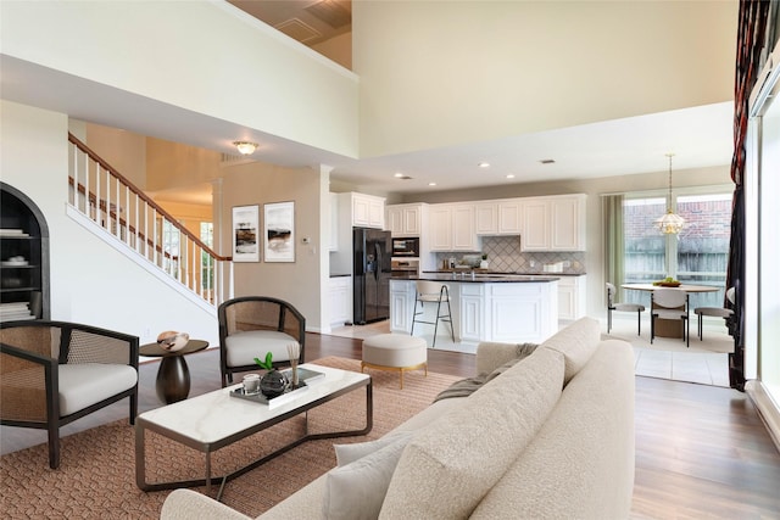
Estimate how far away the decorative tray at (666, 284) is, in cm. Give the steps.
Edges: (652, 283), (680, 285)
Actual span ≈ 38.6 cm
Span in pixels = √((680 - 652)² + (285 - 283)²) = 28 px
Focal length ≈ 420 px
Depth = focal length · actual span / span in pixels = 420 · 38.6 / 28 = 579.0 cm
